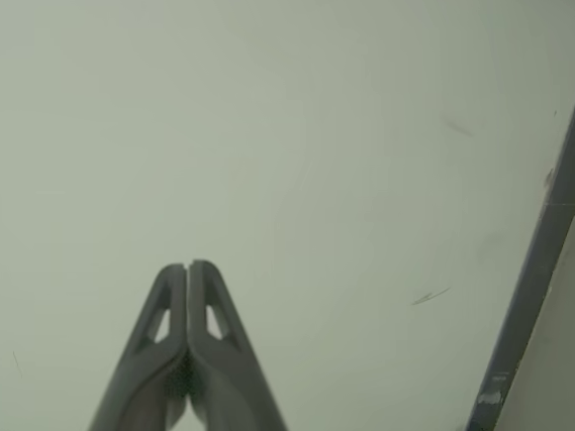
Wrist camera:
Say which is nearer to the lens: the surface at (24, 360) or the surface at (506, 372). The nearer one is the surface at (24, 360).
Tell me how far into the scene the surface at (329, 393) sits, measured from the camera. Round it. Looks like 96cm.
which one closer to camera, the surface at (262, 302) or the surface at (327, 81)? The surface at (327, 81), it seems.
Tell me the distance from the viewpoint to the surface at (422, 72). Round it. Looks like 76cm.
